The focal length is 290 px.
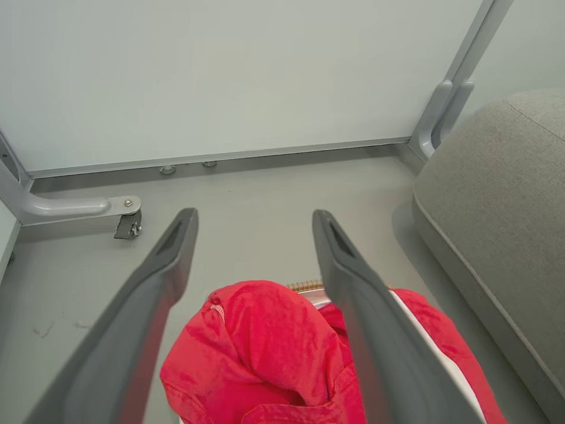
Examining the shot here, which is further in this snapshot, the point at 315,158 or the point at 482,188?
the point at 315,158

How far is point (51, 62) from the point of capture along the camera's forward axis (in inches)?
15.83

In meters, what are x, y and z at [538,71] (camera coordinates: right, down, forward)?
(0.660, -0.363, 0.776)

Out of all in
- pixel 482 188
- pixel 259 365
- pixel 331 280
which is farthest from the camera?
pixel 482 188

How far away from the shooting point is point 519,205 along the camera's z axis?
411 millimetres

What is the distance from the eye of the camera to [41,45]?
381 millimetres

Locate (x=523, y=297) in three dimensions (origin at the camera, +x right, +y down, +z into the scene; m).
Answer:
(0.325, 0.116, 0.418)

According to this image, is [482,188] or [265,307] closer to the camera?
[265,307]

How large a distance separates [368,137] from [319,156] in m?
0.135

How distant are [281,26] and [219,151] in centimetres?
27.9

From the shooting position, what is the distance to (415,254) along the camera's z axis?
642mm

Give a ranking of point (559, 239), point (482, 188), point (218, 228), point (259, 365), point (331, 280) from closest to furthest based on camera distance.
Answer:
point (331, 280), point (259, 365), point (559, 239), point (482, 188), point (218, 228)

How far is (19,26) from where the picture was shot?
13.90 inches

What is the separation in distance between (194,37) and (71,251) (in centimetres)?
46.3

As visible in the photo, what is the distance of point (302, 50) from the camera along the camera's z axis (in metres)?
0.538

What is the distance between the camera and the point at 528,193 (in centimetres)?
40.1

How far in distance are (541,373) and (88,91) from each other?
81.1 centimetres

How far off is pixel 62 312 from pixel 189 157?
1.273 feet

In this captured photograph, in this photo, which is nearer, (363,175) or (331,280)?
(331,280)

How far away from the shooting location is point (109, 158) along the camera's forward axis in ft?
1.846

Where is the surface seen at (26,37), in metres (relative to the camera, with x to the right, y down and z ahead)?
(-0.386, -0.265, 0.367)

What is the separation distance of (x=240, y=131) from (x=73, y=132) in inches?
13.15

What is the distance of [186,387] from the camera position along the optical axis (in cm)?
27.2
